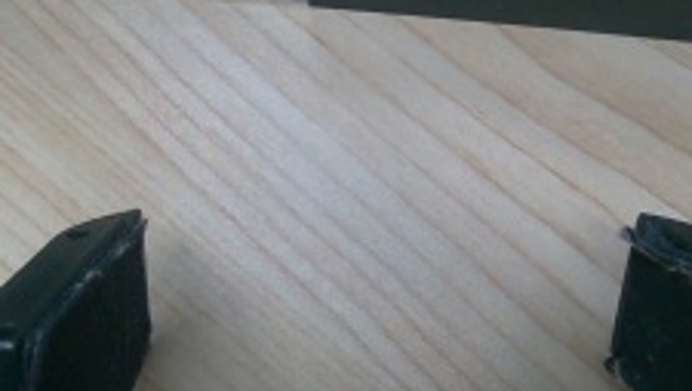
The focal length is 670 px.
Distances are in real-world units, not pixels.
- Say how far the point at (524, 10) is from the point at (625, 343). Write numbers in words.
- seven centimetres
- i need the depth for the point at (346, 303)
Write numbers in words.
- eleven centimetres
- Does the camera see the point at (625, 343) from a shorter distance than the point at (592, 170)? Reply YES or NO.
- YES
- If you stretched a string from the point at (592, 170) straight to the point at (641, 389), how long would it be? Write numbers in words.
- four centimetres
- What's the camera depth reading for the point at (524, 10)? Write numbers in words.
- fourteen centimetres
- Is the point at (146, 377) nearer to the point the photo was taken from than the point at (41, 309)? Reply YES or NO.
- NO
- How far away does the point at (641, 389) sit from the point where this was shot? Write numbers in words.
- nine centimetres
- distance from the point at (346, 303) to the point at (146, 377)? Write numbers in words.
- three centimetres
